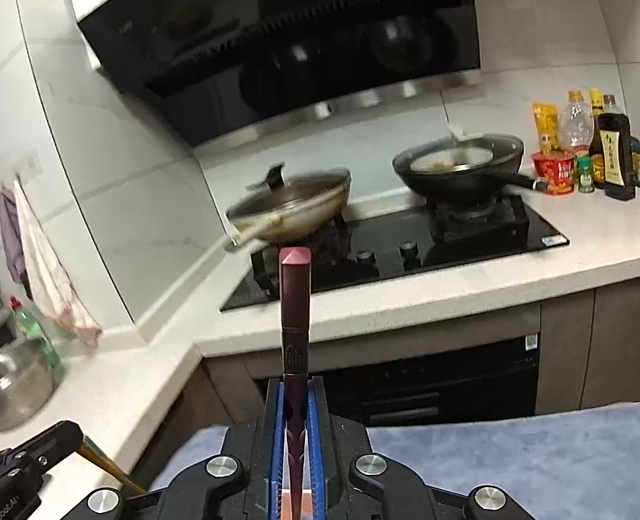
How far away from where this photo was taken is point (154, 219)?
0.923 metres

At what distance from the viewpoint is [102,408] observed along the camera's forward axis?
58.7cm

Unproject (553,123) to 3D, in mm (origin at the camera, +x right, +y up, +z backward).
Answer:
(701, 423, -947)

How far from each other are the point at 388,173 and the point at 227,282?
1.882ft

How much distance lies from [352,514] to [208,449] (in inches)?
21.32

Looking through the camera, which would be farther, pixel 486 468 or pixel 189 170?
pixel 189 170

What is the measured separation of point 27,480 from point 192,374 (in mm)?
639

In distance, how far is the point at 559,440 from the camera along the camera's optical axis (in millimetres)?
337

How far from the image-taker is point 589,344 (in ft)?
2.037

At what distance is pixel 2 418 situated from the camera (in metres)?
0.556

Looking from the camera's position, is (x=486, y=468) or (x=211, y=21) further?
(x=211, y=21)

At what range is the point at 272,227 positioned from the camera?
823 mm

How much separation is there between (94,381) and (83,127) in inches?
22.32

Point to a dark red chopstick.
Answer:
(296, 308)

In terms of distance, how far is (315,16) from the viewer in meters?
0.755

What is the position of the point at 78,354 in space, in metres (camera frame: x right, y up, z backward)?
(-0.629, -0.236, -0.836)

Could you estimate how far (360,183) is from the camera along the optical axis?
1.165 m

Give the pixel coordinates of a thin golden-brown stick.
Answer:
(106,463)

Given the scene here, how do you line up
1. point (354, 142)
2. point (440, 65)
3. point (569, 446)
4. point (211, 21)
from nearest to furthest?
point (569, 446)
point (211, 21)
point (440, 65)
point (354, 142)
